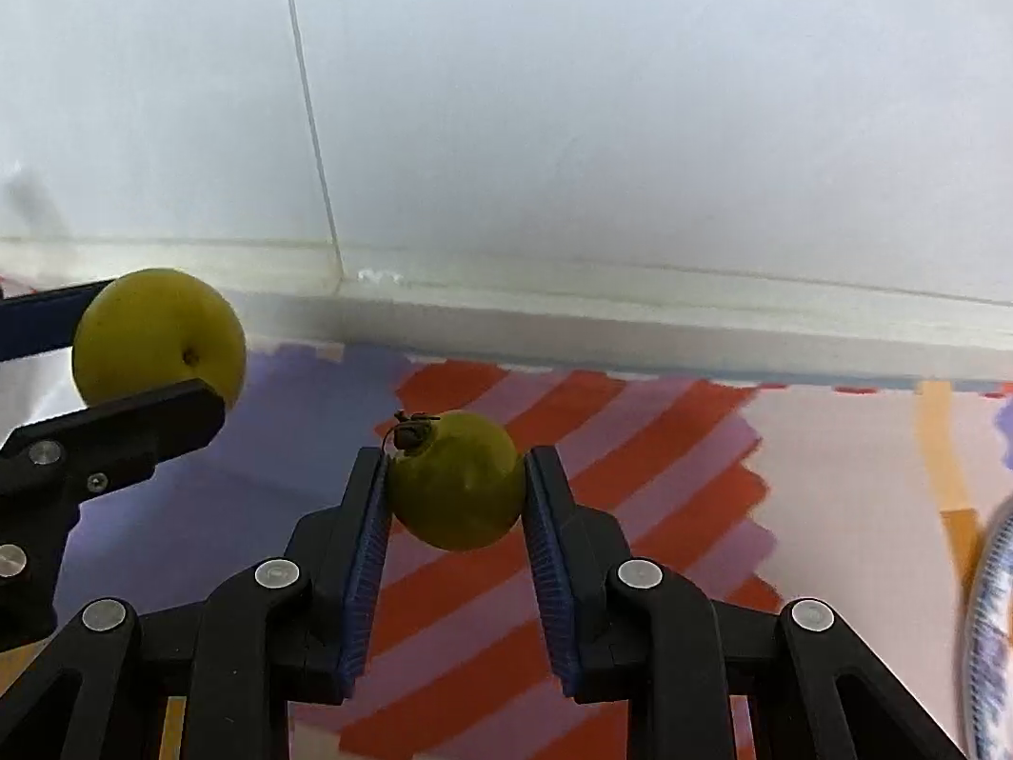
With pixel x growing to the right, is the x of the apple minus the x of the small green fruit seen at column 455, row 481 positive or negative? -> negative
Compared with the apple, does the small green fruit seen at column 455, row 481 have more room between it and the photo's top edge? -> yes
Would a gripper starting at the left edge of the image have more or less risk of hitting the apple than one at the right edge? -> more
